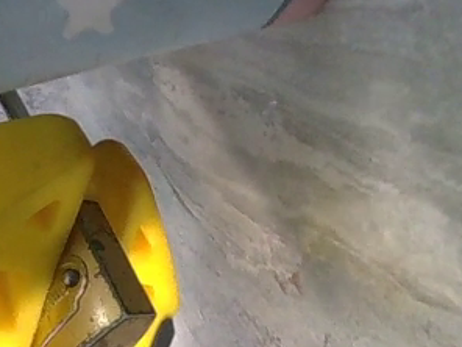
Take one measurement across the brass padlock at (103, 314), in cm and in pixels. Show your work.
Physical span ~ 1.8 cm
Endpoints: (47, 296), (147, 329)
Span in pixels = sqrt((147 - 47)**2 + (329 - 296)**2) = 105 px
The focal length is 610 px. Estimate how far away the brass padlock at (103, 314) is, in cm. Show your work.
Distance = focal length * physical span / span in pixels = 610 * 1.8 / 105 = 10.5 cm
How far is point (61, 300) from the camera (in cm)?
9.9
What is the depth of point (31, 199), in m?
0.09
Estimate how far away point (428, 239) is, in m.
0.07
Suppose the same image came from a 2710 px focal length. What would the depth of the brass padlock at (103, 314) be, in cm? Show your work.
Distance = focal length * physical span / span in pixels = 2710 * 1.8 / 105 = 46.5 cm
